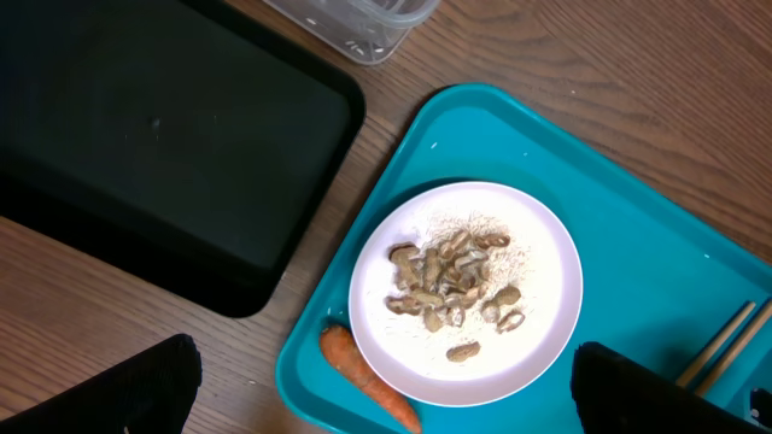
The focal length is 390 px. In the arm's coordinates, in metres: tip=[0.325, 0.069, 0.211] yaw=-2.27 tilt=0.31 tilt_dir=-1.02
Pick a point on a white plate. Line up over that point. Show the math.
White plate: pixel (486, 199)
Going straight down, the gripper lands at: (359, 218)
Error right in the picture ≈ 0.097 m
Error up in the picture ≈ 0.015 m
Picture right, in the arm's axes = (cos(yaw), sin(yaw)) = (cos(-2.27), sin(-2.27)) = (-0.644, -0.765)
Picture up, in the arm's axes = (-sin(yaw), cos(yaw)) = (0.765, -0.644)
Move = error right × picture right + error up × picture up = 0.097 × (-0.644, -0.765) + 0.015 × (0.765, -0.644) = (-0.051, -0.084) m
Target = tip + move = (0.325, 0.069) + (-0.051, -0.084) = (0.274, -0.015) m
Distance to move = √((-0.051)² + (-0.084)²) = 0.098 m
Lined up to begin with (within 0.02 m)? 0.098 ≥ 0.02, so no
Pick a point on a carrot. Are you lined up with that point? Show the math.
Carrot: pixel (341, 353)
Going straight down, the gripper lands at: (359, 218)
Error right in the picture ≈ -0.013 m
Error up in the picture ≈ -0.101 m
Picture right, in the arm's axes = (cos(yaw), sin(yaw)) = (cos(-2.27), sin(-2.27)) = (-0.644, -0.765)
Picture up, in the arm's axes = (-sin(yaw), cos(yaw)) = (0.765, -0.644)
Move = error right × picture right + error up × picture up = -0.013 × (-0.644, -0.765) + (-0.101) × (0.765, -0.644) = (-0.069, 0.075) m
Target = tip + move = (0.325, 0.069) + (-0.069, 0.075) = (0.256, 0.144) m
Distance to move = √((-0.069)² + 0.075²) = 0.102 m
Lined up (within 0.02 m)? 0.102 ≥ 0.02, so no
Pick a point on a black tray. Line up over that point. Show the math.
Black tray: pixel (74, 210)
Going straight down, the gripper lands at: (359, 218)
Error right in the picture ≈ -0.211 m
Error up in the picture ≈ 0.004 m
Picture right, in the arm's axes = (cos(yaw), sin(yaw)) = (cos(-2.27), sin(-2.27)) = (-0.644, -0.765)
Picture up, in the arm's axes = (-sin(yaw), cos(yaw)) = (0.765, -0.644)
Move = error right × picture right + error up × picture up = -0.211 × (-0.644, -0.765) + 0.004 × (0.765, -0.644) = (0.139, 0.159) m
Target = tip + move = (0.325, 0.069) + (0.139, 0.159) = (0.464, 0.228) m
Distance to move = √(0.139² + 0.159²) = 0.211 m
Lined up to begin with (within 0.02 m)? 0.211 ≥ 0.02, so no
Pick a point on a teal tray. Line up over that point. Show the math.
Teal tray: pixel (671, 277)
Going straight down, the gripper lands at: (359, 218)
Error right in the picture ≈ 0.272 m
Error up in the picture ≈ -0.055 m
Picture right, in the arm's axes = (cos(yaw), sin(yaw)) = (cos(-2.27), sin(-2.27)) = (-0.644, -0.765)
Picture up, in the arm's axes = (-sin(yaw), cos(yaw)) = (0.765, -0.644)
Move = error right × picture right + error up × picture up = 0.272 × (-0.644, -0.765) + (-0.055) × (0.765, -0.644) = (-0.217, -0.173) m
Target = tip + move = (0.325, 0.069) + (-0.217, -0.173) = (0.108, -0.104) m
Distance to move = √((-0.217)² + (-0.173)²) = 0.278 m
Lined up to begin with (within 0.02 m)? 0.278 ≥ 0.02, so no
